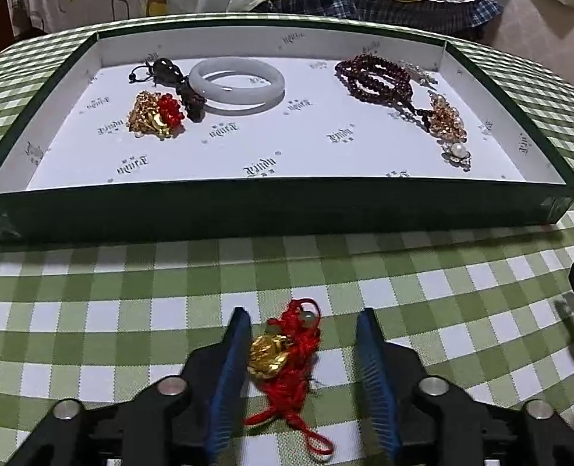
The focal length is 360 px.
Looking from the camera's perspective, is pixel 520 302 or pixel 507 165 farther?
pixel 507 165

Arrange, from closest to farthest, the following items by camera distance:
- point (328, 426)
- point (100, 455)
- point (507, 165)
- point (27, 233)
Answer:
point (100, 455)
point (328, 426)
point (27, 233)
point (507, 165)

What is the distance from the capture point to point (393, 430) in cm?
6.7

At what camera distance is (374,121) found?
0.759 feet

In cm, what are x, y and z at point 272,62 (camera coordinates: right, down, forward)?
(-1.4, -14.4, 28.0)

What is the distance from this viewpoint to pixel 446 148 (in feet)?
0.713

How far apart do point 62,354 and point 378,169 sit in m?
0.184

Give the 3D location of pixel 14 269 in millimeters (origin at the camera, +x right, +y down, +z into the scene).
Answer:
(-133, 18, 137)

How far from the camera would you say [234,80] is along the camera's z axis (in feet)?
0.834

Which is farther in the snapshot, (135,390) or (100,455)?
(135,390)

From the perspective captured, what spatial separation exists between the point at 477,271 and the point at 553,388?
7.0 cm

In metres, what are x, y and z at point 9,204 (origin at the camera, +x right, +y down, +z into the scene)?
(-0.123, -0.012, 0.123)

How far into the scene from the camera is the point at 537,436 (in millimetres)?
54

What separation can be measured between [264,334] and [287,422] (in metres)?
0.034

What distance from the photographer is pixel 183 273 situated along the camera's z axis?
5.76 inches

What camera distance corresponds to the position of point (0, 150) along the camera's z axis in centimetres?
14.2

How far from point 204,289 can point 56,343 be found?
6.8 centimetres

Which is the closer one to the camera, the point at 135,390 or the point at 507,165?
the point at 135,390

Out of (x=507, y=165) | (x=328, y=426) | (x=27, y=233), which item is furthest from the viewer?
(x=507, y=165)

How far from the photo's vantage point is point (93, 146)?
0.194 metres

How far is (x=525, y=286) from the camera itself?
15.3cm

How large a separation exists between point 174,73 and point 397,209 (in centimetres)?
19.1

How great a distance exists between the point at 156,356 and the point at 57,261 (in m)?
0.070
